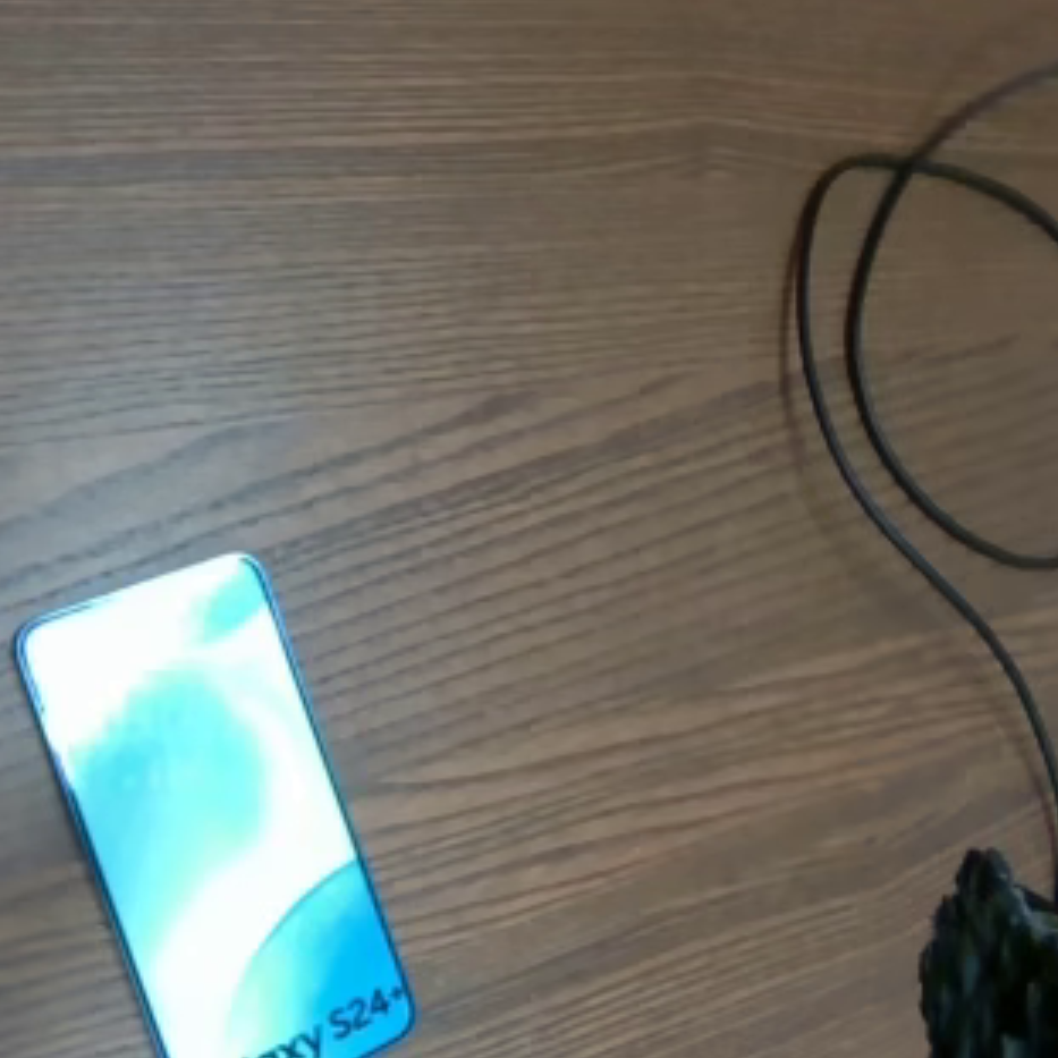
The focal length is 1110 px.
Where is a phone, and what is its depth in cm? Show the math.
Location: (161, 671)
Endpoints: (102, 887), (343, 803)
Span in the image = sqrt((343 - 102)**2 + (887 - 803)**2) = 255 px
Actual span ~ 7.3 cm
Distance from the camera = focal length * actual span / span in the image = 1110 * 7.3 / 255 = 31.8 cm
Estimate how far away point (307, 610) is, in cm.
35.4
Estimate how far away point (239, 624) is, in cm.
33.5
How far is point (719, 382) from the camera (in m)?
0.43
